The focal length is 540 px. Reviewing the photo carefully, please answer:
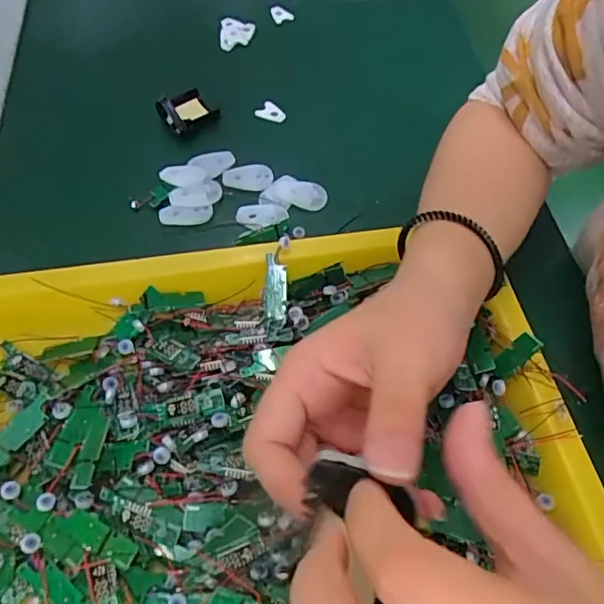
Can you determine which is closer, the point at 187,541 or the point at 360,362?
the point at 360,362

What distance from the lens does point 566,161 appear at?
30.9 cm

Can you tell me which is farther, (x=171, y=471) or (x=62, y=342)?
(x=62, y=342)

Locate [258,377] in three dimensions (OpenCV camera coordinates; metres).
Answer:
(-0.022, 0.039, 0.276)

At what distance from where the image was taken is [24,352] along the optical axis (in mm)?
310

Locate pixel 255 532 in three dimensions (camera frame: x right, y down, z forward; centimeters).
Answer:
(-2.1, 10.4, 24.1)

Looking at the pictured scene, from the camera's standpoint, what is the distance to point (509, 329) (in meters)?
0.29

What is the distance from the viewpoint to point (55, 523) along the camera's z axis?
0.25 meters

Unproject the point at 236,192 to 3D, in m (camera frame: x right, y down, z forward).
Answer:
(-0.047, -0.078, 0.385)

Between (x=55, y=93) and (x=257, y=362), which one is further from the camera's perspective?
(x=55, y=93)

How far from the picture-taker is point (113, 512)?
252 millimetres

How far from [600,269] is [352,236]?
136mm

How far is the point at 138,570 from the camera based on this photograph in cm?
24.4

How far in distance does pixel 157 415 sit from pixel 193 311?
0.07 metres

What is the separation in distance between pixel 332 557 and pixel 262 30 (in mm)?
495

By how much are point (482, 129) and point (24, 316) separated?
28.8 cm

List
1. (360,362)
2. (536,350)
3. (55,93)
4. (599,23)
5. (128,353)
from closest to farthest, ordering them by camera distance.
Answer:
1. (360,362)
2. (599,23)
3. (536,350)
4. (128,353)
5. (55,93)

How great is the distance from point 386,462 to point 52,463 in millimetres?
185

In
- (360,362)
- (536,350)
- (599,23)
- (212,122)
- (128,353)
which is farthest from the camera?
(212,122)

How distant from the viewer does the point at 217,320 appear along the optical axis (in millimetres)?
311

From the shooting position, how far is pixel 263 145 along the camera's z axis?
1.448ft

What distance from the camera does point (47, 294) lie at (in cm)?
30.4

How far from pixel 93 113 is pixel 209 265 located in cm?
47.9
